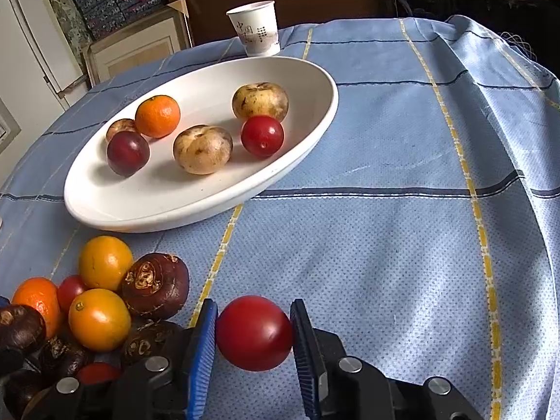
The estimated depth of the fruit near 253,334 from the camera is 4 in.
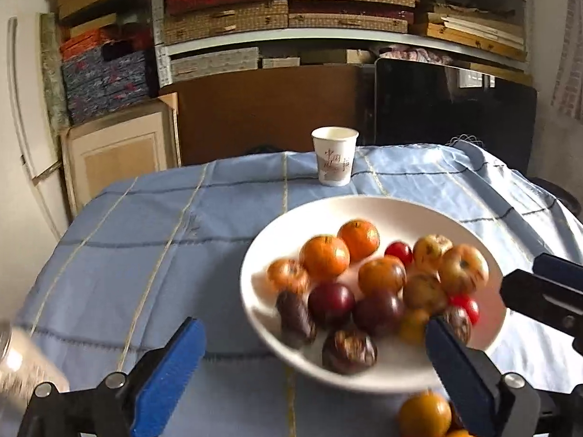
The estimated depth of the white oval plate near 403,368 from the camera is 8 in.
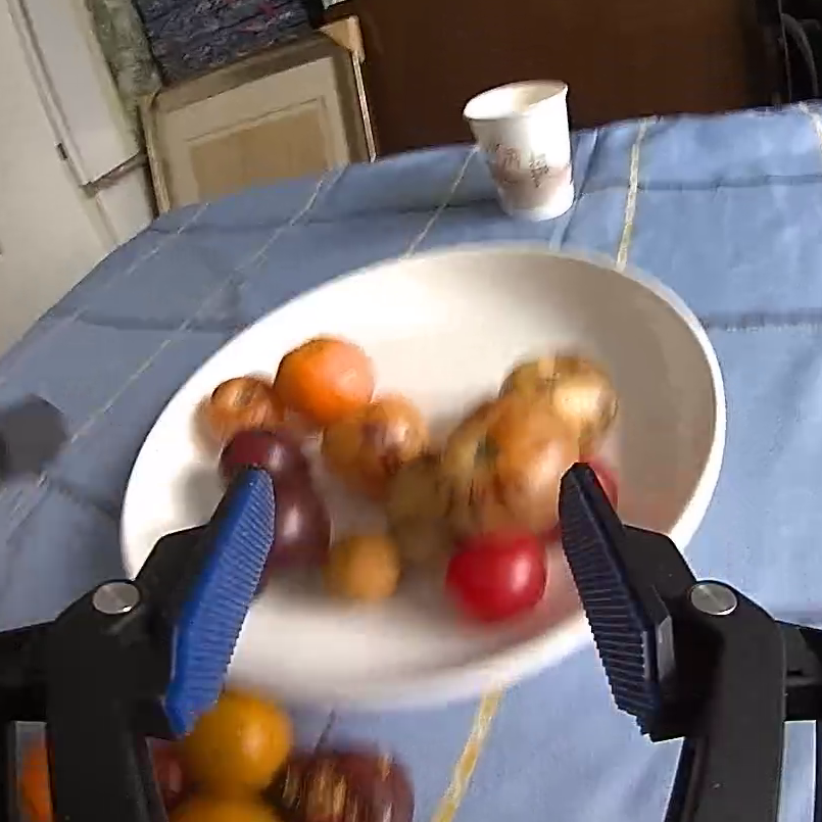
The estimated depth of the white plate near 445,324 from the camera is 14 in.
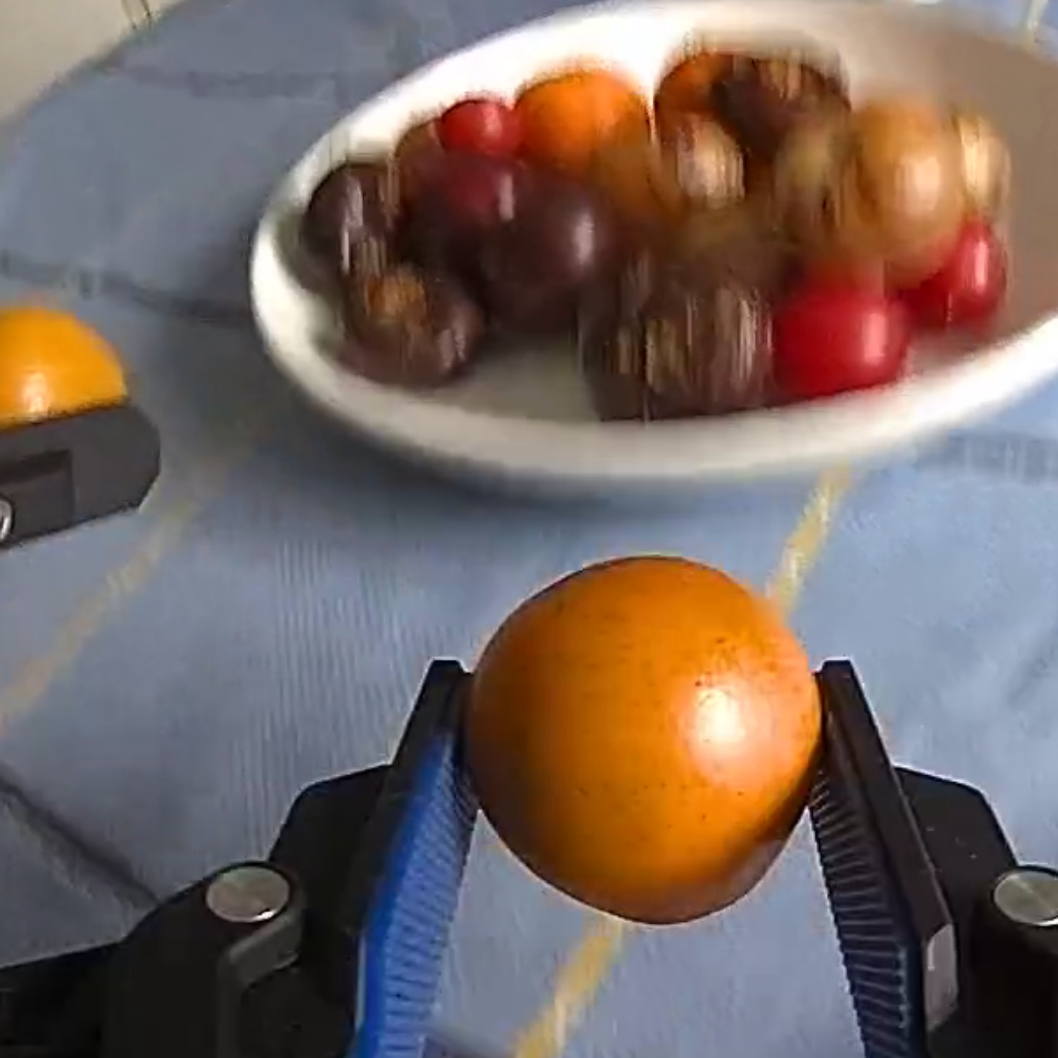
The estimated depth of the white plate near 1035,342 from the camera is 8 in.
